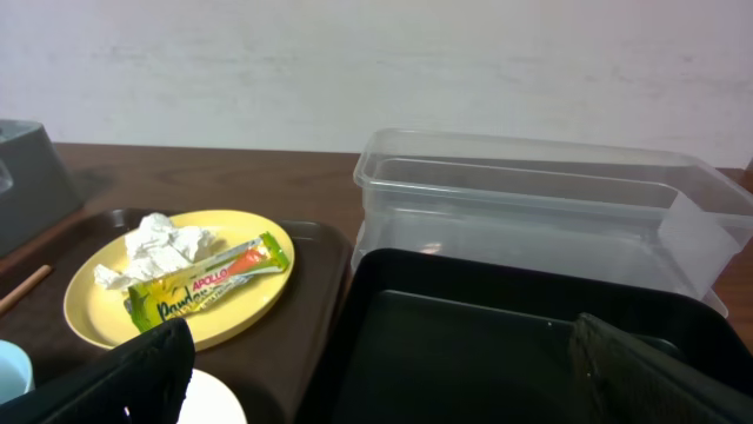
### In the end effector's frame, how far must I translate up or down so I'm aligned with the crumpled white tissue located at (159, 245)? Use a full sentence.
The up/down move of the end effector in its own frame that lines it up with the crumpled white tissue located at (159, 245) is 94 mm down.

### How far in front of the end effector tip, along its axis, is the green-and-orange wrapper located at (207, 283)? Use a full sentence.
The gripper's remaining advance to be level with the green-and-orange wrapper located at (207, 283) is 197 mm.

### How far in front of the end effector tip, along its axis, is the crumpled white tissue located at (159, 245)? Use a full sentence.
The gripper's remaining advance to be level with the crumpled white tissue located at (159, 245) is 214 mm.

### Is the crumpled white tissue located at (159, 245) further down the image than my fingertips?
No.

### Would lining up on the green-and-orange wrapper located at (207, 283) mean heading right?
No.

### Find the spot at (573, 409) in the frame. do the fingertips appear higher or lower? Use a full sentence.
In the frame, the fingertips appear higher than the spot at (573, 409).

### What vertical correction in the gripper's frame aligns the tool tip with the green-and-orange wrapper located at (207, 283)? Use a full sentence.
In gripper coordinates, the vertical correction needed to align with the green-and-orange wrapper located at (207, 283) is 121 mm down.

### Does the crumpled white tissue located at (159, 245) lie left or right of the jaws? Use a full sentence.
Measured against the claw, the crumpled white tissue located at (159, 245) lies left.

